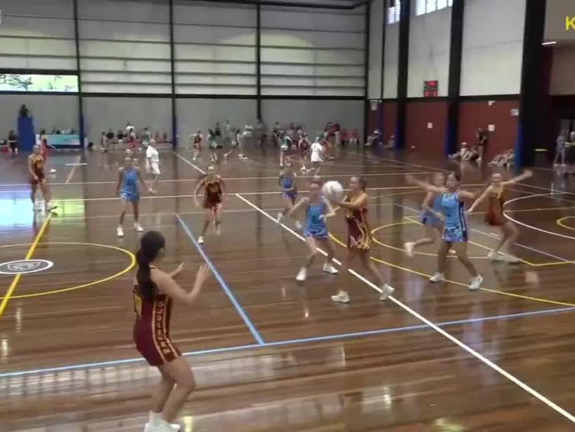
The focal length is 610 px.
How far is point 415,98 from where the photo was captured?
1604 inches

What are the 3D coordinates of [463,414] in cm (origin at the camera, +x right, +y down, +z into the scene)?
(174, 196, 599)

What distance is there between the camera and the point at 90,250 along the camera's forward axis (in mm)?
12830

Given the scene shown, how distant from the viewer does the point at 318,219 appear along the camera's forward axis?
10.5m

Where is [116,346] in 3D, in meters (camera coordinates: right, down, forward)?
(-2.16, 1.65, 7.79)

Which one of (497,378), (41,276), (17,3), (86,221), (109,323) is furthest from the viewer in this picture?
(17,3)

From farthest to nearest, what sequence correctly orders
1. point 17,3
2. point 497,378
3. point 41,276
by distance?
1. point 17,3
2. point 41,276
3. point 497,378

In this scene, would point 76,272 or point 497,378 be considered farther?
point 76,272

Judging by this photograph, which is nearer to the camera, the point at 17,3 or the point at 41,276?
the point at 41,276

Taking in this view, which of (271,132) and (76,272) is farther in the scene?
(271,132)

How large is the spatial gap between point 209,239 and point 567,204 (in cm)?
1155

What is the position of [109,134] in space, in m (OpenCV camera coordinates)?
(-11.84, -5.42, 41.18)

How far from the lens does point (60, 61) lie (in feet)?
135

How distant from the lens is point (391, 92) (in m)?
43.7

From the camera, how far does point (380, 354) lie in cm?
751

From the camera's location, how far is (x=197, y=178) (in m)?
25.2

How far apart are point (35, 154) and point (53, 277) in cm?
705

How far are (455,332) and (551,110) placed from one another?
28442mm

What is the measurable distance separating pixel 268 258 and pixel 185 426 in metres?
6.60

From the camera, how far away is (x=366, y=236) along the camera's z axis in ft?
30.3

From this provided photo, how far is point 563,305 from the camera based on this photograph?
30.4ft

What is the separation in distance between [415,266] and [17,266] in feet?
24.6

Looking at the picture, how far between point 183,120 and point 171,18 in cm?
705
